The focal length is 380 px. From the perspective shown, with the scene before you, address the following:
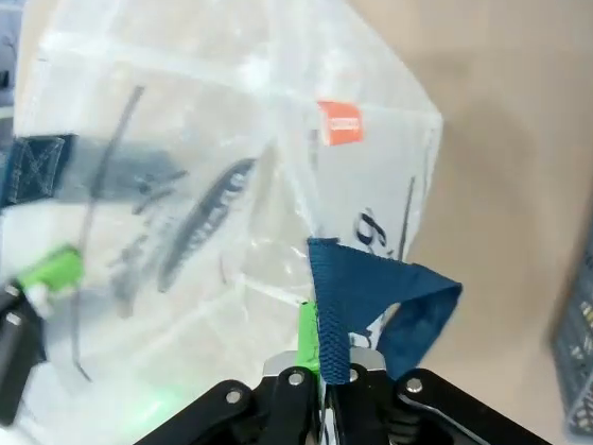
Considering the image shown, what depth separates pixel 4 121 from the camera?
5.802ft

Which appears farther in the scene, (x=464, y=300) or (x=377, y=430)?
(x=464, y=300)

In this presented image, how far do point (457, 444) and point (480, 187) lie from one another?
0.982 ft

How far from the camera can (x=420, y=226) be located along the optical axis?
362 millimetres

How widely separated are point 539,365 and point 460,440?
366 millimetres

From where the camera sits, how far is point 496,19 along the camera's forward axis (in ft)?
0.948

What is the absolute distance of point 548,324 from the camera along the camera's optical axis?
0.333 metres

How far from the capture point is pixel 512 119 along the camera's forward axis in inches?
12.12

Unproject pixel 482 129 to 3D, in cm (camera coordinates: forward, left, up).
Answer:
(32.1, -17.2, 8.8)

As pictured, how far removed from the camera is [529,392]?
1.161 ft

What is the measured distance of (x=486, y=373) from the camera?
369 mm

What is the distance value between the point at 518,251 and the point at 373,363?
296 millimetres

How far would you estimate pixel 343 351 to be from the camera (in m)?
0.104

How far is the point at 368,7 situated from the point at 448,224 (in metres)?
0.224

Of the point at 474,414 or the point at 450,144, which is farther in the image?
the point at 450,144

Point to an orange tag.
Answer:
(337, 121)

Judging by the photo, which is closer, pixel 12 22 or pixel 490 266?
pixel 490 266

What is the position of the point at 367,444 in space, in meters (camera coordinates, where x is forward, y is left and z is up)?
(0.074, -0.016, -0.049)
